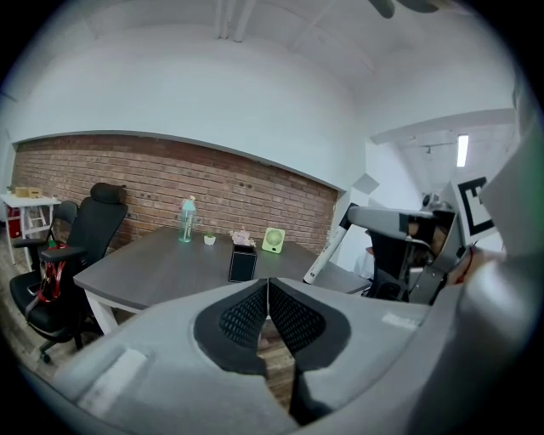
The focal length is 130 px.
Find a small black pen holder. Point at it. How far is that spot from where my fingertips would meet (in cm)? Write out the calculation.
Where the fingertips would meet: pixel (280, 274), depth: about 11.0 cm
Small black pen holder: pixel (244, 256), depth: about 44.2 cm
Forward = object depth - fingertip depth = 44.2 - 11.0 = 33.2 cm
Right of the fingertips: about -10.6 cm
Down from the fingertips: about 9.1 cm
Straight-line distance = sqrt(forward^2 + right^2 + down^2) = sqrt(33.2^2 + (-10.6)^2 + 9.1^2) = 36.0 cm
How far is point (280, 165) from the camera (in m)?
1.06
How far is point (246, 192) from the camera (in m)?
1.09
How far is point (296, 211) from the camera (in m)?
1.30
